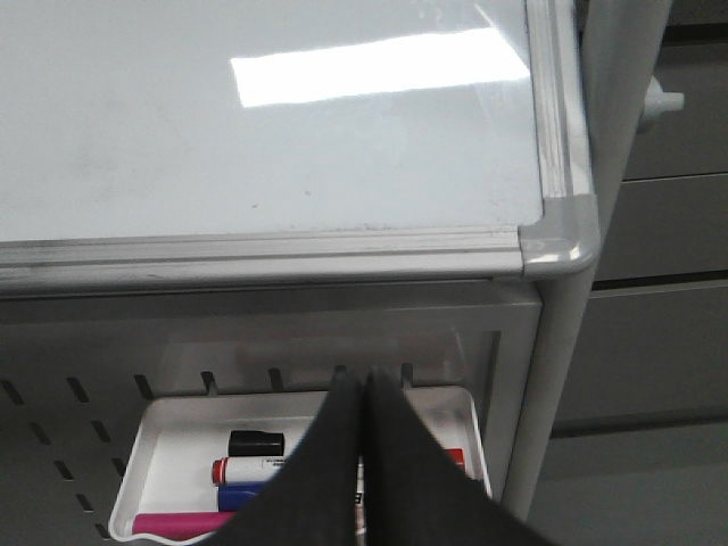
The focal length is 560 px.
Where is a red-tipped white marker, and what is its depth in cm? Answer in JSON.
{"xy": [256, 469], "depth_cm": 31.9}
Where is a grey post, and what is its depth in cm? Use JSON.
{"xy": [569, 342], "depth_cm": 30.4}
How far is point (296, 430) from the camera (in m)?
0.340
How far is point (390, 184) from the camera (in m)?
0.231
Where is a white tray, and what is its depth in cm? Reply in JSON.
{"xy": [154, 427], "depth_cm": 33.5}
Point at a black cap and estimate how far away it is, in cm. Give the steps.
Position in the image: (256, 441)
Edges: (229, 443), (283, 443)
Apparent size = 283 − 229 = 54 px
Real size ≈ 3.3 cm
Distance from the camera = focal length × real size ÷ apparent size = 560 × 3.3 ÷ 54 = 34.2 cm
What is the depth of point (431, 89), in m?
0.239
